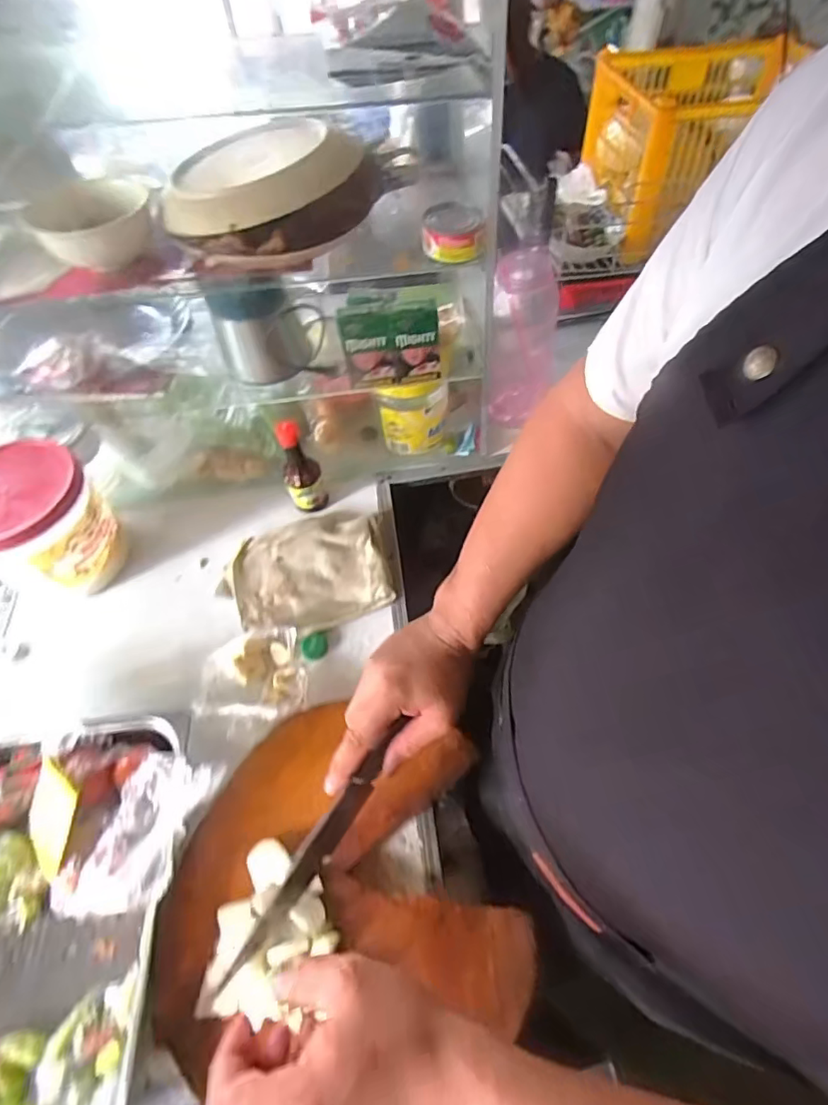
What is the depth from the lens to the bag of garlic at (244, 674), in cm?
61.1
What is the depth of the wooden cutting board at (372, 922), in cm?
51.3
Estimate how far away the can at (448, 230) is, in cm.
57.4
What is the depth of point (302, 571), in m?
0.681
